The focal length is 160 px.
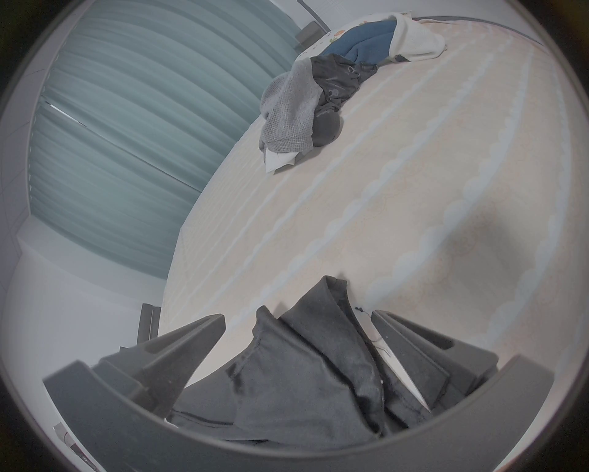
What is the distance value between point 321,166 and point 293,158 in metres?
0.064

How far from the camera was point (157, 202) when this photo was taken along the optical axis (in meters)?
1.280

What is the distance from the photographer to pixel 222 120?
1.054m

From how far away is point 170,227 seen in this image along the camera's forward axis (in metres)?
1.507

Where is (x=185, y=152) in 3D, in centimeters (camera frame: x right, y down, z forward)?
(-94.2, -72.2, 111.3)

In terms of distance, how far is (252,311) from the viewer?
197mm

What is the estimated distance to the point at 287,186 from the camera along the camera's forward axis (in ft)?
0.839

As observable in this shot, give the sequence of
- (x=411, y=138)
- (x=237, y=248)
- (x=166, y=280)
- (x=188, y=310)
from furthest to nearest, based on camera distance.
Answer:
(x=166, y=280), (x=188, y=310), (x=237, y=248), (x=411, y=138)

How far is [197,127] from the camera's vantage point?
40.22 inches

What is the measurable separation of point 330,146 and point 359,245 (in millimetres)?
169

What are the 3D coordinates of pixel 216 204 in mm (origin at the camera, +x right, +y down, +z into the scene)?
(-300, -121, 568)

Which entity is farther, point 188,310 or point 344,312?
point 188,310

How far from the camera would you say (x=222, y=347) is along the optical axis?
0.692ft

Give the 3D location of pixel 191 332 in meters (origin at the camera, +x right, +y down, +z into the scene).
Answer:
(-0.049, 0.046, 0.061)

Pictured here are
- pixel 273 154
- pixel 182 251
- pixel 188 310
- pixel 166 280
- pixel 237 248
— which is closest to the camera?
pixel 273 154

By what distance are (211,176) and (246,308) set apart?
4.886ft

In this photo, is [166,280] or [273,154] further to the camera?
[166,280]

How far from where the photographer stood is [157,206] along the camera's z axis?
130.6cm

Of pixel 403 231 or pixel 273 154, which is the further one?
pixel 273 154

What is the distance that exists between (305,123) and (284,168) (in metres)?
0.103

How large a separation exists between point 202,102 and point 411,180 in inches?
59.27

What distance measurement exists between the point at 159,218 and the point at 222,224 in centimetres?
160.8

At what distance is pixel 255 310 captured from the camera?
19.3 centimetres
